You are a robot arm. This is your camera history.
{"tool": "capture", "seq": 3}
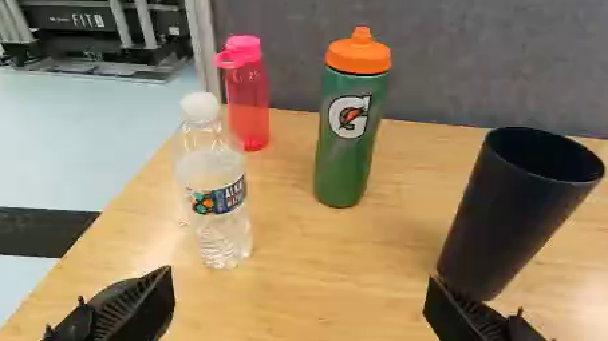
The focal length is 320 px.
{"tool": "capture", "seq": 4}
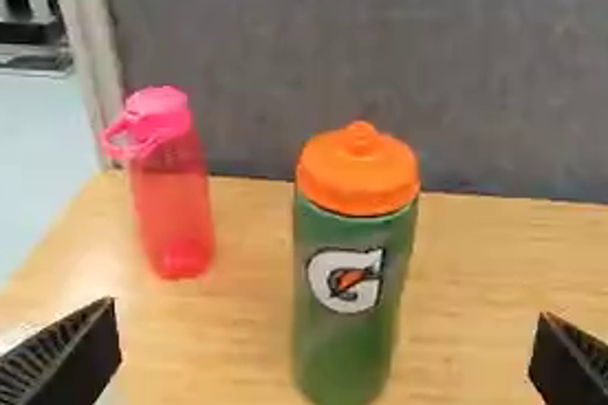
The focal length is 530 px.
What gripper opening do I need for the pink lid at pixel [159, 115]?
0.045 metres

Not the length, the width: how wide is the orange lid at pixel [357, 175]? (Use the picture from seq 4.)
0.065 metres

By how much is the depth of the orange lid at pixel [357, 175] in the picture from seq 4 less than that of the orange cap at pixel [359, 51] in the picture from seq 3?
0.045 metres

